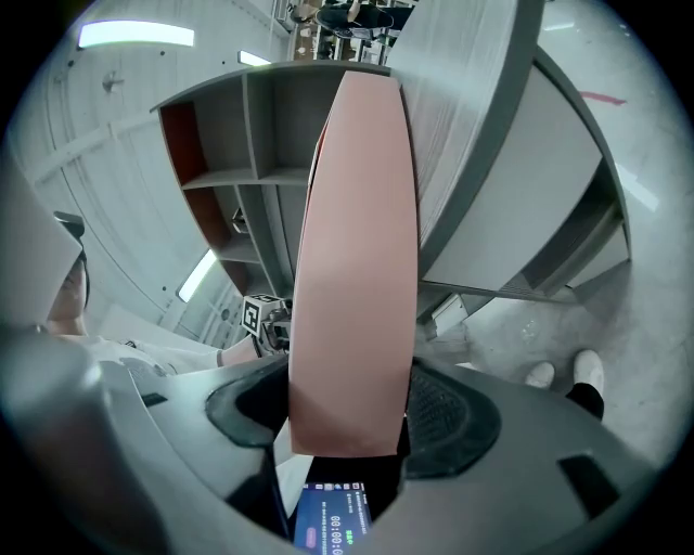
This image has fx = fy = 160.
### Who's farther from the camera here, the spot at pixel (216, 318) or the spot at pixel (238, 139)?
spot at pixel (216, 318)

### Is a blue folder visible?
no

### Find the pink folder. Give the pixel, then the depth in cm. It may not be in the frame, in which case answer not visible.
(352, 271), 7 cm

